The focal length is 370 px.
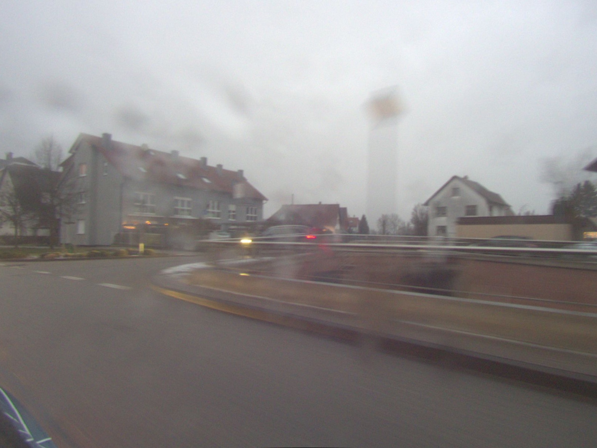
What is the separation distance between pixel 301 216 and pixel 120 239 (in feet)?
129

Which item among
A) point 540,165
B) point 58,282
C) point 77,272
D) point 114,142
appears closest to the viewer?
point 58,282

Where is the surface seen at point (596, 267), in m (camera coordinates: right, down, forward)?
(3.16, 0.44, 3.85)

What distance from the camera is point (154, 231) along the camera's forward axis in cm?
3091

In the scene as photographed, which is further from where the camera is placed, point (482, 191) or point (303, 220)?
point (303, 220)

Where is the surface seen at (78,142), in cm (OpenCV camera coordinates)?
(-2232, -806, 3853)

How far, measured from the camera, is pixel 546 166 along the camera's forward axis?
15.5 m

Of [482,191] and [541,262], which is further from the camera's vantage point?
[482,191]

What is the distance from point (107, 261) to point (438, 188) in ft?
156

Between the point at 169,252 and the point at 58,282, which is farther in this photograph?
the point at 169,252

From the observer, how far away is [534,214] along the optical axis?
22.9 metres

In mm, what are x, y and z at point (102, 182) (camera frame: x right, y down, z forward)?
(-19307, -4011, 37264)

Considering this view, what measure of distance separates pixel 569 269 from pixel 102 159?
4073cm

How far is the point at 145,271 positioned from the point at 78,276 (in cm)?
194

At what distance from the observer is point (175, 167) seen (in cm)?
4369

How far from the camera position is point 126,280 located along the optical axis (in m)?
10.6

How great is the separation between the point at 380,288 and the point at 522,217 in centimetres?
1009

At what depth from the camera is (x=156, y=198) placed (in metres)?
38.3

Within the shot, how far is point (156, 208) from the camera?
38337 millimetres

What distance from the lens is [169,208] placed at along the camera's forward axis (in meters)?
39.7

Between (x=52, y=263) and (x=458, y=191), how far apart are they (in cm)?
4917

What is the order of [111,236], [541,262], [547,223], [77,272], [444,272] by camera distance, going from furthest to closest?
[111,236] > [547,223] > [77,272] > [444,272] > [541,262]

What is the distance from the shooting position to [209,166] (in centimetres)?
5422
